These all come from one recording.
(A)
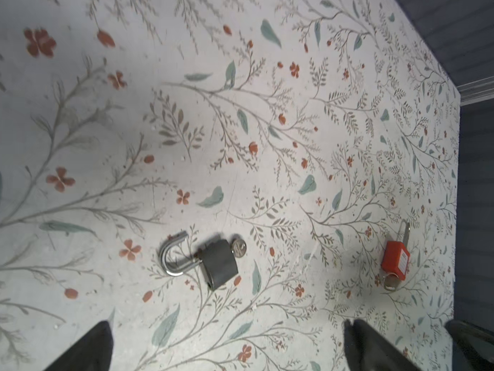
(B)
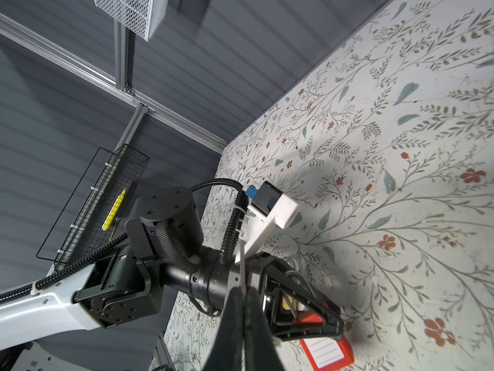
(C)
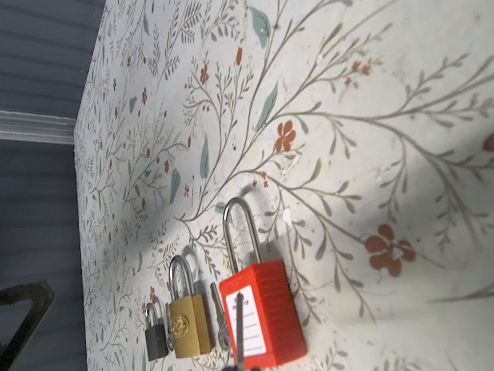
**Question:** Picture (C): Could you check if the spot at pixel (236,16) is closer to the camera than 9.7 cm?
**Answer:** no

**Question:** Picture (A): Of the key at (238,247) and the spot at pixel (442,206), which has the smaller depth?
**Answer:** the key at (238,247)

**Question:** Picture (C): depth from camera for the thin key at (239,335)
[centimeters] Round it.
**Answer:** I'd say 12 cm.

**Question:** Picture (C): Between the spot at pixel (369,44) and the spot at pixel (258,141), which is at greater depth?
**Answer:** The spot at pixel (258,141).

